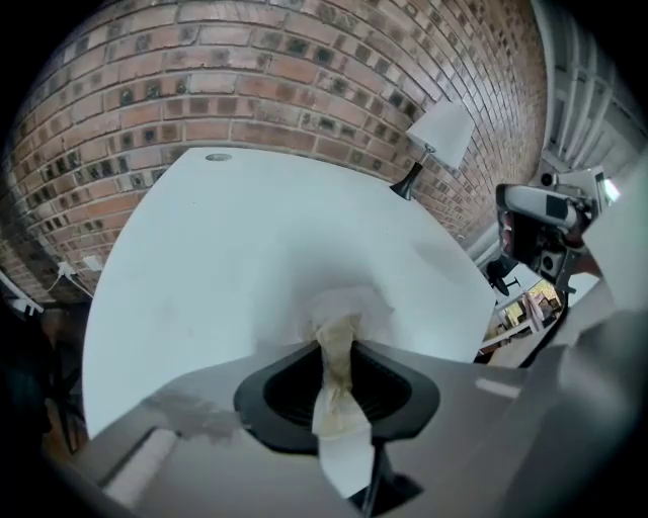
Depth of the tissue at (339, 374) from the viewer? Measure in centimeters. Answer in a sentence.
Measured from the camera, the tissue at (339, 374) is 9.6 centimeters away.

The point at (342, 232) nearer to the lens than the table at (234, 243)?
no

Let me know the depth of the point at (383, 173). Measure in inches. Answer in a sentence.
From the viewpoint of this photo, the point at (383, 173) is 21.5 inches away.

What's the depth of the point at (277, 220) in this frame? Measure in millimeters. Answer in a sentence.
Looking through the camera, the point at (277, 220) is about 185 millimeters away.

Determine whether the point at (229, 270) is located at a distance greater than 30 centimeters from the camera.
no

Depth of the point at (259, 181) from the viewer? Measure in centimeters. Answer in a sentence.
The point at (259, 181) is at a depth of 23.1 centimeters.

